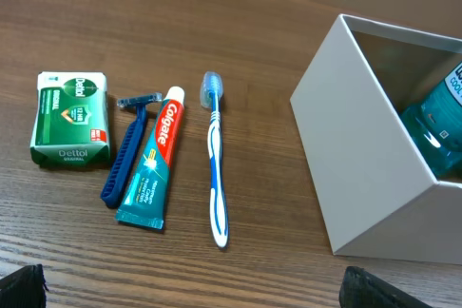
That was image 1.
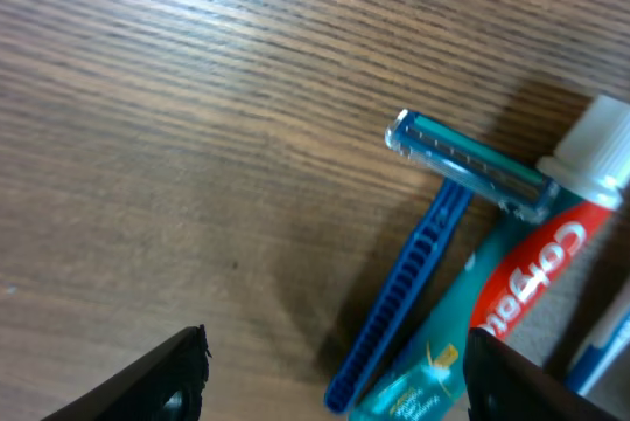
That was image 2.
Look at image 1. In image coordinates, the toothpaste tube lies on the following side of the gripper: left.
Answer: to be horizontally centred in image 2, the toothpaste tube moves left.
